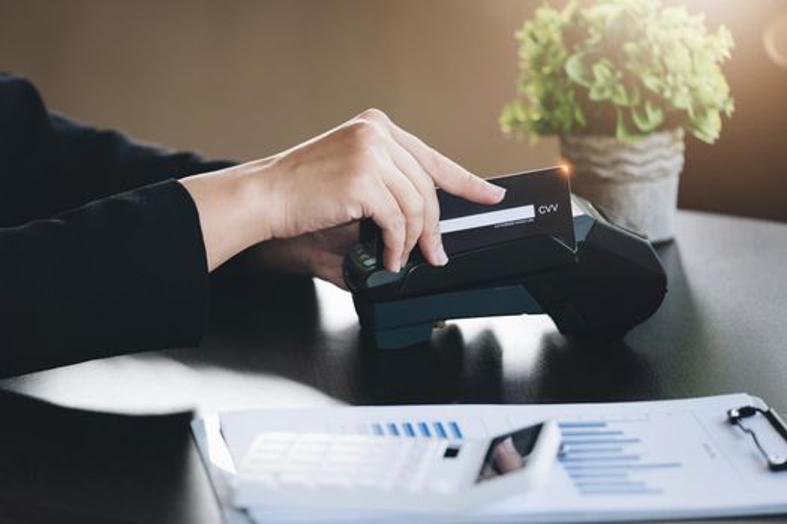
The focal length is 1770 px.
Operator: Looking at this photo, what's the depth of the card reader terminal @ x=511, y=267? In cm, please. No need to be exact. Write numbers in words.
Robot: Ninety-six centimetres.
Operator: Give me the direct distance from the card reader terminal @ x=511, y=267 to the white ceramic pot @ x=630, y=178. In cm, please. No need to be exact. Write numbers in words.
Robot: Twenty-four centimetres.
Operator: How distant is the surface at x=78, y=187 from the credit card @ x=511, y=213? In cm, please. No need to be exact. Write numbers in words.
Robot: Thirty-eight centimetres.
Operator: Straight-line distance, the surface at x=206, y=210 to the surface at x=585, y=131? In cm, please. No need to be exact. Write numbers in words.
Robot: Thirty-five centimetres.
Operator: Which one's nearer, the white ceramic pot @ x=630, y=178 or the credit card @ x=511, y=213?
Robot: The credit card.
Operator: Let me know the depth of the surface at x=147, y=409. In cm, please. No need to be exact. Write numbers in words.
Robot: Eighty-nine centimetres.
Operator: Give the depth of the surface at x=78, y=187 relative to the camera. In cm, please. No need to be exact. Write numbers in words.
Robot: One hundred twenty-one centimetres.
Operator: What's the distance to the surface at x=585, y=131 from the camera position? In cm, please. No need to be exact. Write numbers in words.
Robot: One hundred eighteen centimetres.
